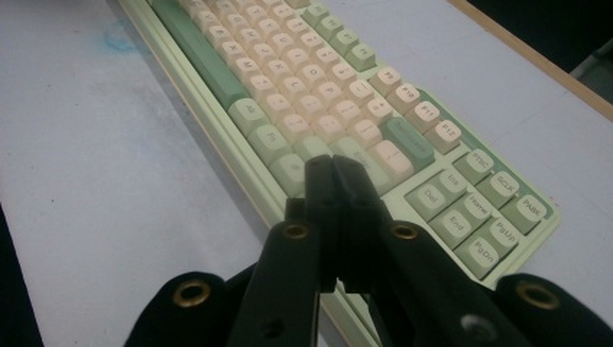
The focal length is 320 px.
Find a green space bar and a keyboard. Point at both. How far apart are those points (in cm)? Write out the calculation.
Green space bar: pixel (224, 84), depth ≈ 19.3 cm
Keyboard: pixel (294, 96), depth ≈ 20.0 cm
Gap across the image ≈ 4.3 cm
Depth gap = 20.0 - 19.3 = 0.7 cm
Total distance = √(gap across the image² + depth gap²) = √(4.3² + 0.7²) = 4.4 cm
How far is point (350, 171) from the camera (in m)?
0.103
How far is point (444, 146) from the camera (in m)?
0.198
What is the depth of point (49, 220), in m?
0.152
